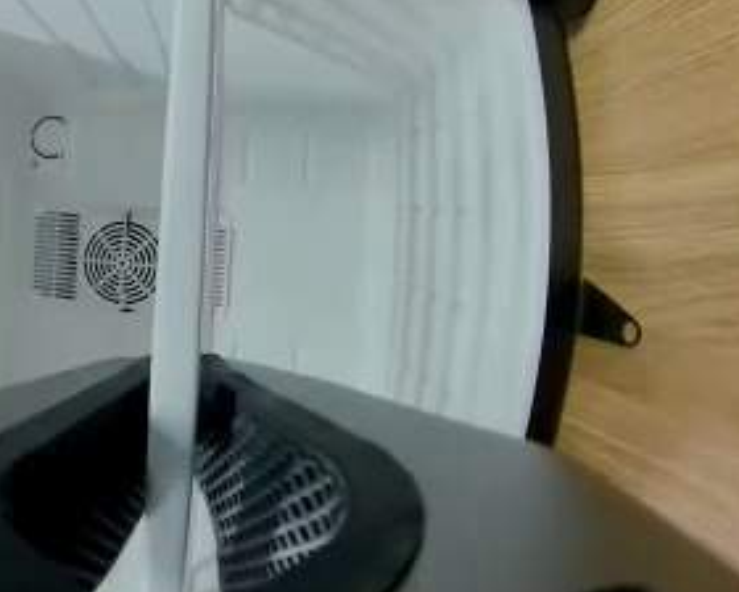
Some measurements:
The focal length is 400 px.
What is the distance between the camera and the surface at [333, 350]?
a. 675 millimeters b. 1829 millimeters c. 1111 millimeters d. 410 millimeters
d. 410 millimeters
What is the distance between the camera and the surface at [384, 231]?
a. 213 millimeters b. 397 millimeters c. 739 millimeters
b. 397 millimeters
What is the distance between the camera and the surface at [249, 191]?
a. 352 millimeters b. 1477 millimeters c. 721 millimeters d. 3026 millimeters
a. 352 millimeters
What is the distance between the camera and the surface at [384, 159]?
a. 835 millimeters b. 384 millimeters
b. 384 millimeters
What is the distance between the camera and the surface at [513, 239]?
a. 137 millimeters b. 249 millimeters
b. 249 millimeters
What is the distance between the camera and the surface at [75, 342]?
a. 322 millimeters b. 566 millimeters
a. 322 millimeters
